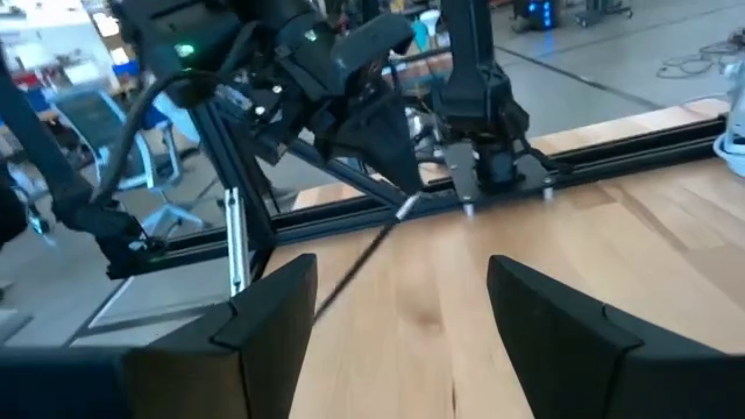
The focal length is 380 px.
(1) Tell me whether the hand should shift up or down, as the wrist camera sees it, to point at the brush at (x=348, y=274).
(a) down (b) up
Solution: (a)
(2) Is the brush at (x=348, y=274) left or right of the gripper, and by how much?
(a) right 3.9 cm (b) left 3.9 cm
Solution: (b)
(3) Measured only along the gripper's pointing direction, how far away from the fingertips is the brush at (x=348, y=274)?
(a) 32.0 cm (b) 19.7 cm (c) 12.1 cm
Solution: (a)
